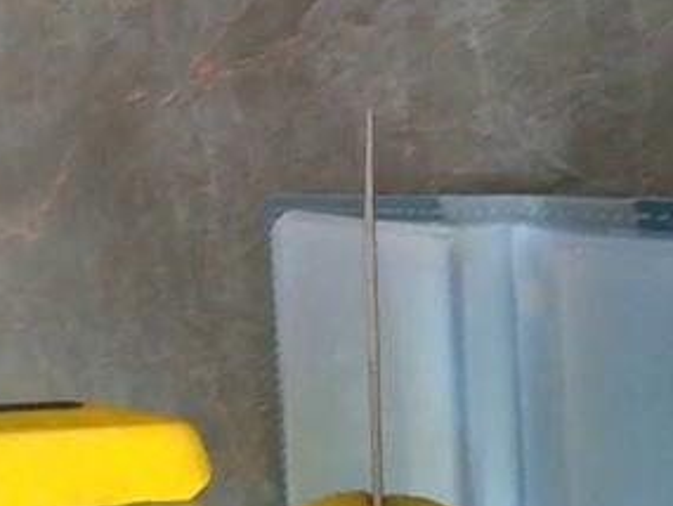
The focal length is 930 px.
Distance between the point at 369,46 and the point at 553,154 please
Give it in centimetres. 5.3 cm.
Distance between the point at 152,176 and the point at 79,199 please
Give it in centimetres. 5.9 cm.
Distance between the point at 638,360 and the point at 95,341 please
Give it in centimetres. 22.4 cm.
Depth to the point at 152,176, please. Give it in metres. 0.270 m.
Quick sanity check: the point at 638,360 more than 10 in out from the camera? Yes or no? No.
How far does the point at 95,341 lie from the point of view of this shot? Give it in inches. 12.4 in.
